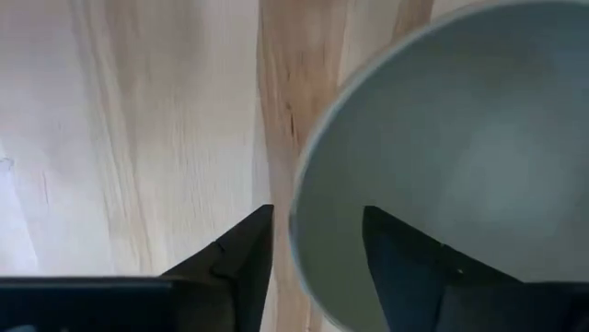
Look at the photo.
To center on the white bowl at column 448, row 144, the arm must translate right.
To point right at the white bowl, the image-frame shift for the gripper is up.
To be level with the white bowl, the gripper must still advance 2.3 inches.
